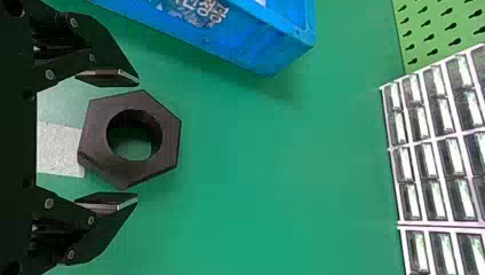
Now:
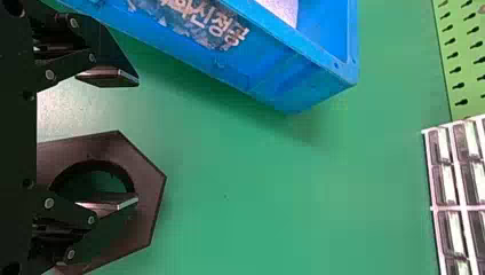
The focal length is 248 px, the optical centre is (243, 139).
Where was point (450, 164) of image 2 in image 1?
[400, 111]
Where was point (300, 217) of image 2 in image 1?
[281, 156]
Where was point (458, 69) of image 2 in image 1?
[409, 32]
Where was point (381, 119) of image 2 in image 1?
[343, 79]
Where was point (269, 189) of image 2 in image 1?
[255, 136]
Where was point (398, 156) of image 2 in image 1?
[359, 108]
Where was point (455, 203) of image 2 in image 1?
[405, 141]
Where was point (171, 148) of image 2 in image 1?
[177, 107]
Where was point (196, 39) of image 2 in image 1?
[187, 19]
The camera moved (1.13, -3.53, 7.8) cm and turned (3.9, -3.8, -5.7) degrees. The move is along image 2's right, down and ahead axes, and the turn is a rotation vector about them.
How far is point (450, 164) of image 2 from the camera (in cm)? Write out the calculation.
Match in image 1: (400, 111)
Lens distortion: small
With the camera's turn undone = (400, 111) rotated by (-3.9, 3.8, 5.7) degrees = (425, 144)
Parallax in x = 425 - 450 = -25 px
Pixels from centre = 425 - 243 = 182 px
Depth = (focal length × move right - pixels from centre × move ahead) / parallax = (248 × 1.13 - 182 × 7.8) / (-25) = (280.24 - 1419.6) / (-25) = -1139.36 / (-25) = 45.6 cm
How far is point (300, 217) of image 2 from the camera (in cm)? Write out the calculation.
Match in image 1: (281, 156)
Lens distortion: small
With the camera's turn undone = (281, 156) rotated by (-3.9, 3.8, 5.7) degrees = (296, 178)
Parallax in y = 178 - 217 = -39 px
Pixels from centre = 178 - 139 = 39 px
Depth = (focal length × move down - pixels from centre × move ahead) / parallax = (248 × (-3.53) - 39 × 7.8) / (-39) = (-875.44 - 304.2) / (-39) = -1179.64 / (-39) = 30.2 cm
